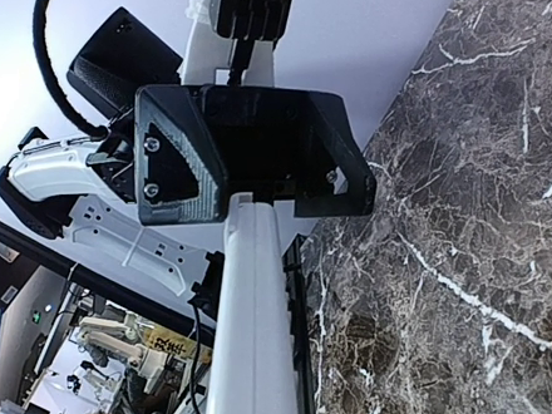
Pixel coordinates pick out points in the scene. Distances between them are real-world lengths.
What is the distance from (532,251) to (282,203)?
525mm

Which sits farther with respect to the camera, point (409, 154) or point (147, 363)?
point (147, 363)

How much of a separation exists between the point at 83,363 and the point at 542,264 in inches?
149.29

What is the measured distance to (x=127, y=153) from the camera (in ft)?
1.049

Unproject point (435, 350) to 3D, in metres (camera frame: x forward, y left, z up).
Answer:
(0.299, -0.123, -0.108)

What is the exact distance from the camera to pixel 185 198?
0.191 m

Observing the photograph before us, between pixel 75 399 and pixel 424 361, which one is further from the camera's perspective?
pixel 75 399

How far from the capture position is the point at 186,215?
0.173m

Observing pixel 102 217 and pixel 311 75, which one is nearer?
pixel 102 217

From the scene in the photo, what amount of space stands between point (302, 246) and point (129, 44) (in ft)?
1.745

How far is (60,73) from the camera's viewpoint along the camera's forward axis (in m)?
0.667

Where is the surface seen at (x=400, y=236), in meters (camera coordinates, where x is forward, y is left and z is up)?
(0.439, -0.131, -0.030)

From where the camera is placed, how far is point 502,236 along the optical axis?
29.1 cm

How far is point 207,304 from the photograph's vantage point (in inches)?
21.30

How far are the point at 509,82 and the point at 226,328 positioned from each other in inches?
15.35

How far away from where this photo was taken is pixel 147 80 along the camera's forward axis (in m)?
0.259

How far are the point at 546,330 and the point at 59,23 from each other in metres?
0.783

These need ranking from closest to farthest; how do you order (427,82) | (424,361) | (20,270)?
1. (424,361)
2. (427,82)
3. (20,270)

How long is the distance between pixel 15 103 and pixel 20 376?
17.129 feet

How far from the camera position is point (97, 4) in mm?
624

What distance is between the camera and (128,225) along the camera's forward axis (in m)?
0.528

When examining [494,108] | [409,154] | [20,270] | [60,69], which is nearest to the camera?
[494,108]

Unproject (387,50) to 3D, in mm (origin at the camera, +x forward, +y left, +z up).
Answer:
(651, -181, 252)
